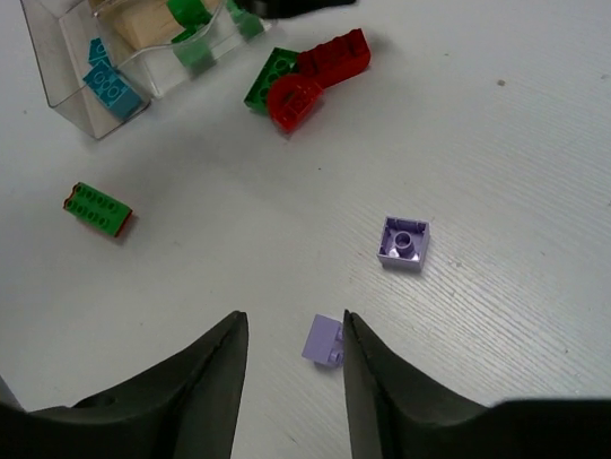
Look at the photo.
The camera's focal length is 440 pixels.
Which side of the image should the green brick at pixel (101, 210) move toward to become horizontally centred? Answer: right
Gripper fixed: must the red lego at pixel (337, 60) move left to align with it? Answer: yes
Does moving the gripper forward 20 cm result in the fingertips stopping short of the red lego at pixel (337, 60)? Answer: yes
Relative to the photo, should the green brick at pixel (101, 210) be pushed down or up so it arrives at the red lego at pixel (337, 60)? Answer: up
If the gripper moves 43 cm forward, will its fingertips overshoot the green brick at pixel (101, 210)? Answer: yes
